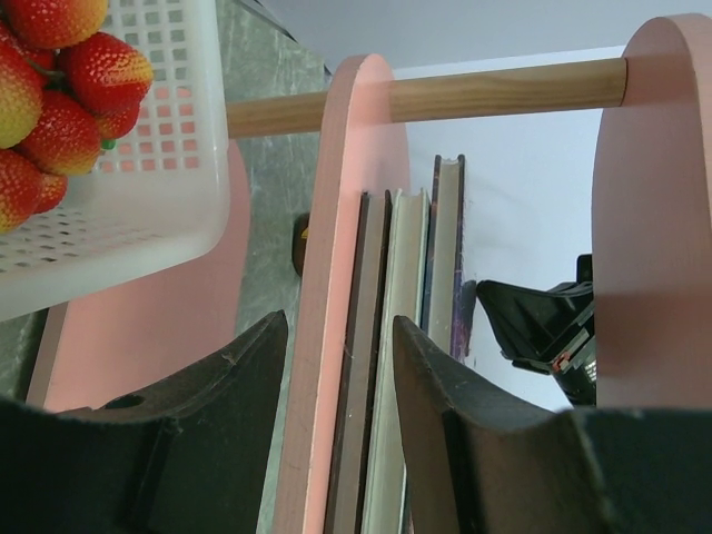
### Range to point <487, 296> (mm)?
The camera is 379 millimetres from point <487, 296>.

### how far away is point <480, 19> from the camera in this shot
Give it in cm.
56.0 centimetres, roughly.

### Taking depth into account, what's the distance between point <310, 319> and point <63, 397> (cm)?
I get 16.9 centimetres.

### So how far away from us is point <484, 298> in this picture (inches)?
The camera is 15.0 inches from point <484, 298>.

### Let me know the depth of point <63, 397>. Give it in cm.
25.7 centimetres from the camera.

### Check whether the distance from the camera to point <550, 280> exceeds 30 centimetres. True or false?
True.

